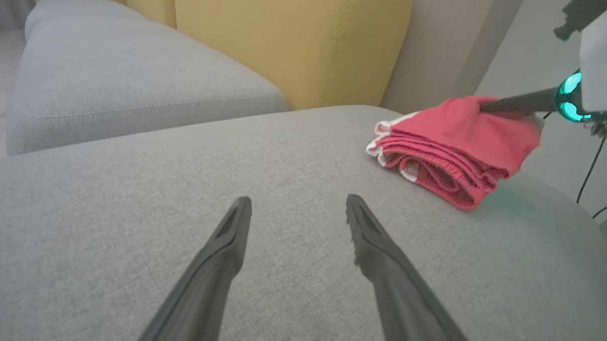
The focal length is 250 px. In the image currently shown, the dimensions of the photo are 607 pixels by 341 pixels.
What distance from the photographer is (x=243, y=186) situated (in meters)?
0.243

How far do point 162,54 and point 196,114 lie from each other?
360mm

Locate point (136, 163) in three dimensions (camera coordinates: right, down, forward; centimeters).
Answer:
(-17.2, -0.7, 24.6)

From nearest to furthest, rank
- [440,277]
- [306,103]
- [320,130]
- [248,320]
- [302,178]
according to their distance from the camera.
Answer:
[248,320], [440,277], [302,178], [320,130], [306,103]

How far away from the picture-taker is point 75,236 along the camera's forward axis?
0.524 ft

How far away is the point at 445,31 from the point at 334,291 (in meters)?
0.776

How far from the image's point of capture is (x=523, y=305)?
0.652 ft

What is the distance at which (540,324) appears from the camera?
0.187 m

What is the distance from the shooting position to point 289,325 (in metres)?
0.140

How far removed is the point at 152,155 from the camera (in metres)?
0.264

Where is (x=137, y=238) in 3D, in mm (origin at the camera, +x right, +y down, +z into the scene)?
(-119, 49, 168)

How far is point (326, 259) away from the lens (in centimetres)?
18.7

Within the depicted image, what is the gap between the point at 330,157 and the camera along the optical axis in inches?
13.05

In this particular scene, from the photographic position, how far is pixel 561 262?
256 mm

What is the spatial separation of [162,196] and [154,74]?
49.8 centimetres

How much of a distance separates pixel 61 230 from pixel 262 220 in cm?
14.5

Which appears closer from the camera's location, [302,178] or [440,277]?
[440,277]

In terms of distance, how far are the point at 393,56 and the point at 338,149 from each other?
0.559m

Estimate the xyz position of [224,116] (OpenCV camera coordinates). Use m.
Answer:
(-0.180, -0.122, 0.558)

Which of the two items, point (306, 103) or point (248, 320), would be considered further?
point (306, 103)

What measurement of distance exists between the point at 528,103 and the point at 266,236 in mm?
315

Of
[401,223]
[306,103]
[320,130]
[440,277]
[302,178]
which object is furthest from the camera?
[306,103]

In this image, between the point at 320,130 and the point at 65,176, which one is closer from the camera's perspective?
the point at 65,176
